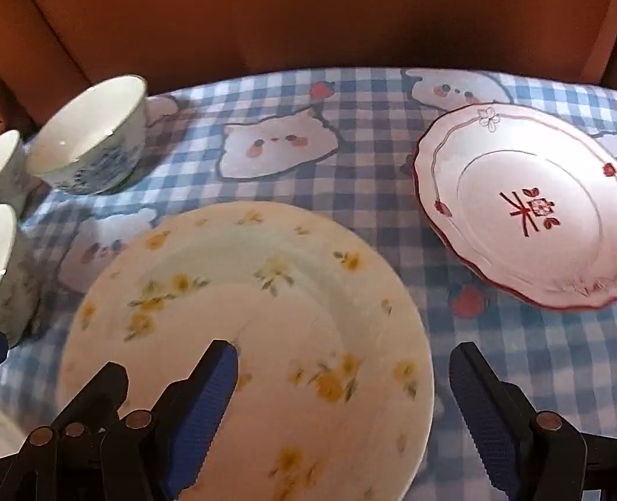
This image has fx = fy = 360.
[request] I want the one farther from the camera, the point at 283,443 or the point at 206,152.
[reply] the point at 206,152
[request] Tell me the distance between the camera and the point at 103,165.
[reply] around 23.6 cm
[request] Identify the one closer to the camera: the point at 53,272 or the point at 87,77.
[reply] the point at 53,272
